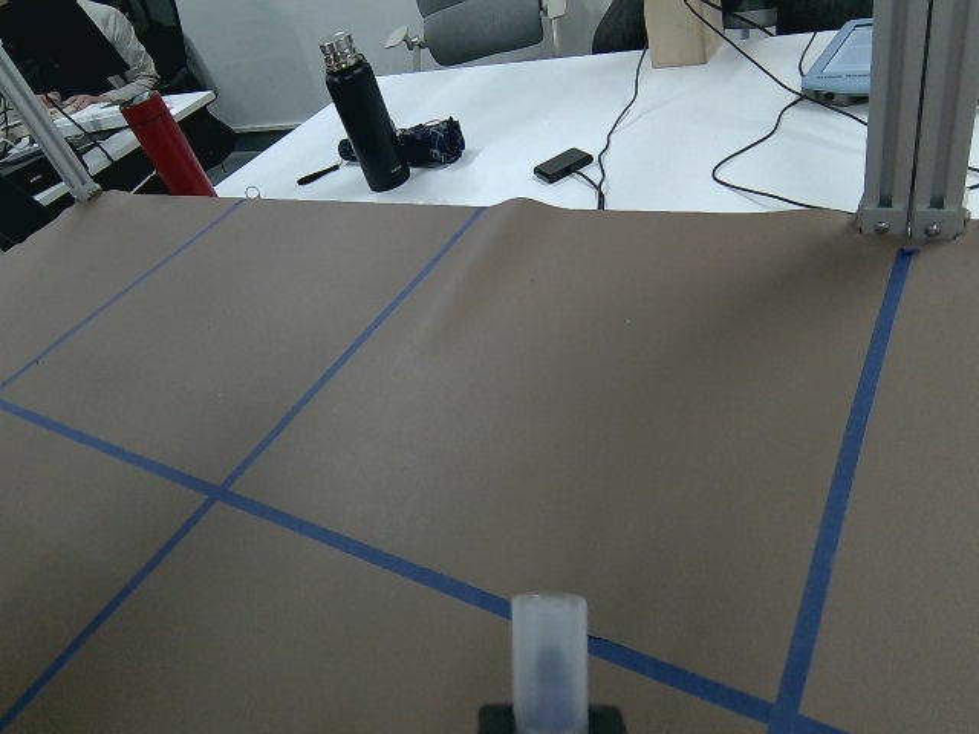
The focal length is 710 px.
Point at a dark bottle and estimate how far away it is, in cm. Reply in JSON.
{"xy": [352, 84], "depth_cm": 100.9}
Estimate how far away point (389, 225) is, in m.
0.78
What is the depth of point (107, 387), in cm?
69.1
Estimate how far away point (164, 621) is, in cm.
44.9
